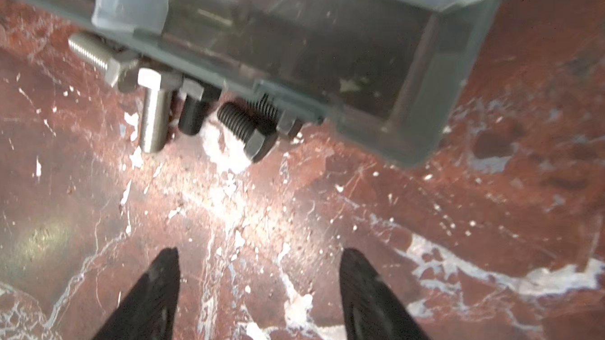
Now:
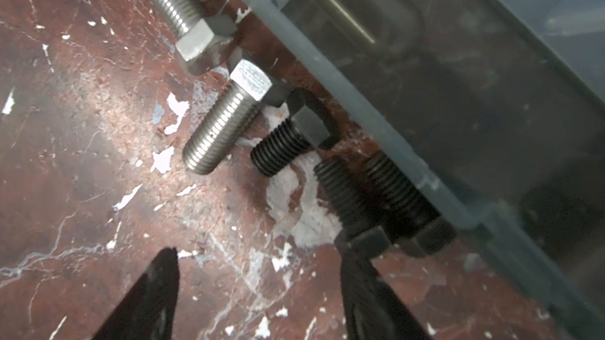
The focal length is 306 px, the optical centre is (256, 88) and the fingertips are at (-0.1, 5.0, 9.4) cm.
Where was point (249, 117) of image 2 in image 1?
[166, 103]
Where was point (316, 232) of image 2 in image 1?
[243, 159]
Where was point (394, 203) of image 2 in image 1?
[263, 113]
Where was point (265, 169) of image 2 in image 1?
[190, 131]
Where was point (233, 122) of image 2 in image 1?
[157, 110]
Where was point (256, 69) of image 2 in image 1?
[151, 71]
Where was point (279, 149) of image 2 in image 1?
[192, 114]
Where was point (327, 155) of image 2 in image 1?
[220, 104]
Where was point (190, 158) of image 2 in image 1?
[145, 146]
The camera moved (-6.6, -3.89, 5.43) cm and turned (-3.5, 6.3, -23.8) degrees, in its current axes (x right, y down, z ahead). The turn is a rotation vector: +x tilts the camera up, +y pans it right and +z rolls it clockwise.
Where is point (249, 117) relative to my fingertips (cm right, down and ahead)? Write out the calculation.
In image 1: (166, 103)
Lens distortion: small
With the camera's turn undone = (166, 103) rotated by (3.5, -6.3, 23.8) degrees = (134, 39)
Shift in x = 134 - 249 = -115 px
Pixels from centre = 134 - 256 = -122 px
Depth = (focal length * move right - pixels from centre * move ahead) / shift = (306 * (-6.6) - (-122) * 5.43) / (-115) = (-2019.6 - (-662.46)) / (-115) = -1357.14 / (-115) = 11.8 cm
Right of the camera = (x - centre x) * depth / focal length = (249 - 256) * 11.8 / 306 = -0.3 cm
Down from the camera = (y - centre y) * depth / focal length = (117 - 88) * 11.8 / 306 = 1.1 cm
Offset = (right, down, depth) - fingertips = (-0.3, 1.1, 11.8) - (-0.1, 5.0, 9.4) = (-0.2, -3.9, 2.4) cm
Would closing now pinch that exact spot? no
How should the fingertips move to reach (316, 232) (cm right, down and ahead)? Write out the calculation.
In image 1: (243, 159)
Lens distortion: small
With the camera's turn undone = (243, 159) rotated by (3.5, -6.3, 23.8) degrees = (186, 123)
Shift in x = 186 - 316 = -130 px
Pixels from centre = 186 - 256 = -70 px
Depth = (focal length * move right - pixels from centre * move ahead) / shift = (306 * (-6.6) - (-70) * 5.43) / (-130) = (-2019.6 - (-380.1)) / (-130) = -1639.5 / (-130) = 12.6 cm
Right of the camera: about 2.5 cm
Down from the camera: about 5.6 cm
Offset = (right, down, depth) - fingertips = (2.5, 5.6, 12.6) - (-0.1, 5.0, 9.4) = (2.6, 0.6, 3.2) cm
Would closing now pinch that exact spot? no
